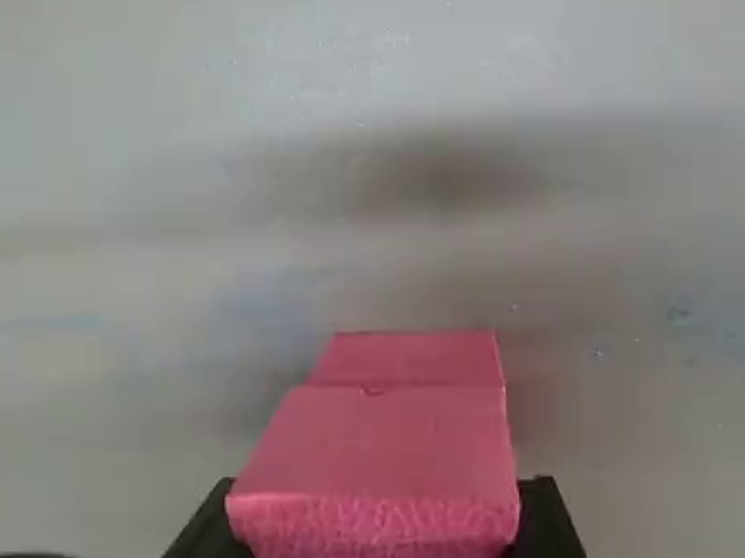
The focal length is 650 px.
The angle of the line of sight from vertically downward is 15 degrees.
